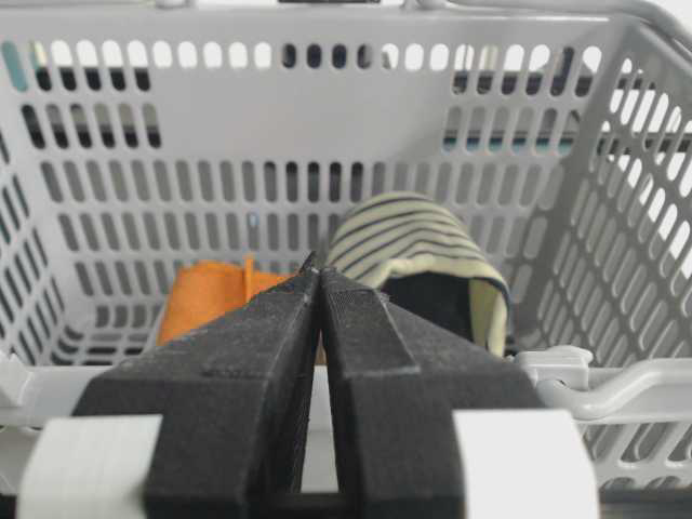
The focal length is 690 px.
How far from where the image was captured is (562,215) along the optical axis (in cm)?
51.6

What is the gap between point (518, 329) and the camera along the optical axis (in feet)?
1.883

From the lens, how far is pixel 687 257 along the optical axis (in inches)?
13.91

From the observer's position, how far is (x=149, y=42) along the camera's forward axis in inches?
16.34

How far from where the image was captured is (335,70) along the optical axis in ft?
1.417

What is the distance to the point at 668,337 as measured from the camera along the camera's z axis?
1.202 ft

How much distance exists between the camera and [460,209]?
1.678 ft

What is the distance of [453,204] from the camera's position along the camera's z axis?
1.665 feet

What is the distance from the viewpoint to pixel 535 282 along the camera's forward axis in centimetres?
55.0
